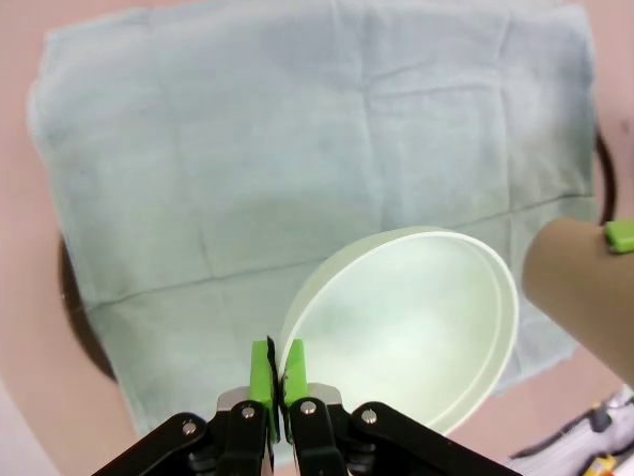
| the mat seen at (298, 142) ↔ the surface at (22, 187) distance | 18.5 centimetres |
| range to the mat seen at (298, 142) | 22.7 centimetres |
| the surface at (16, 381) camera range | 22.6 centimetres |
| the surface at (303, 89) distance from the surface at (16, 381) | 30.5 centimetres |
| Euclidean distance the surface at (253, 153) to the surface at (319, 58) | 6.9 centimetres |
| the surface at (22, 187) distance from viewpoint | 20.2 centimetres |
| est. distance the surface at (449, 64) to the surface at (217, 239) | 18.9 centimetres |
